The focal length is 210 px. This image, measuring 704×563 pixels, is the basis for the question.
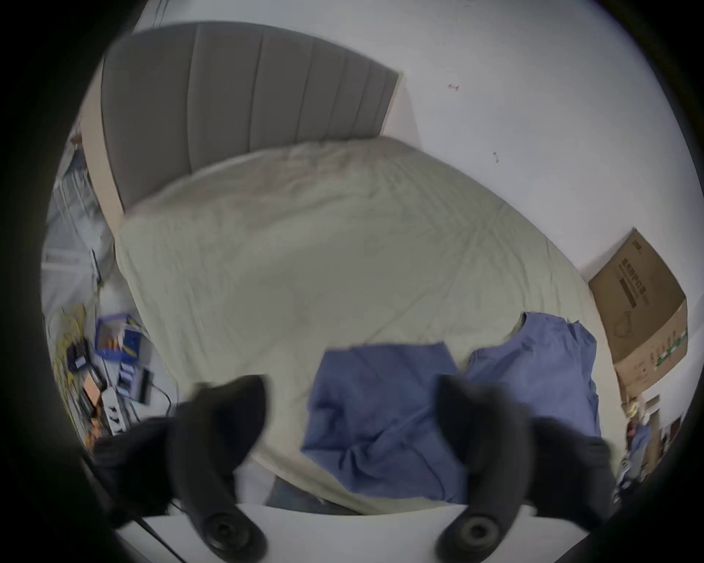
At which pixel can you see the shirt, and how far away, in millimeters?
(380,410), 165 millimeters

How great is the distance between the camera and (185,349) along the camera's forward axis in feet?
0.50

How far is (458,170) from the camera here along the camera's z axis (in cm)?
85.2

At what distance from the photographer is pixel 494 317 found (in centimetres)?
27.9

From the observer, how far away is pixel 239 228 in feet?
0.85

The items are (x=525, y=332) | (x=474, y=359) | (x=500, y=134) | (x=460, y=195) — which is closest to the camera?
(x=474, y=359)

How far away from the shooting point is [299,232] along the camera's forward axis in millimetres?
282

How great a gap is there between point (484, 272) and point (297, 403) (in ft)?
1.22

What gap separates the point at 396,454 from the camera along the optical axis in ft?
0.46

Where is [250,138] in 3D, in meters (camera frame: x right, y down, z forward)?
(-0.251, -0.355, 0.392)

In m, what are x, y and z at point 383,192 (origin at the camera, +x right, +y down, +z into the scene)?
(0.067, -0.195, 0.424)

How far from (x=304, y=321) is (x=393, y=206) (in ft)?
0.98

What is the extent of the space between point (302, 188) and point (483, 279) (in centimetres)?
37.3

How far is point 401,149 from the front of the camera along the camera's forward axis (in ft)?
2.53

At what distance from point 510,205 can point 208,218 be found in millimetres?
1179

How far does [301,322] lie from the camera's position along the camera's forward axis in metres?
0.20

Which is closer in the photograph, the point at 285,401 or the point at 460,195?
the point at 285,401

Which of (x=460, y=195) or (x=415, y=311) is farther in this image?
(x=460, y=195)
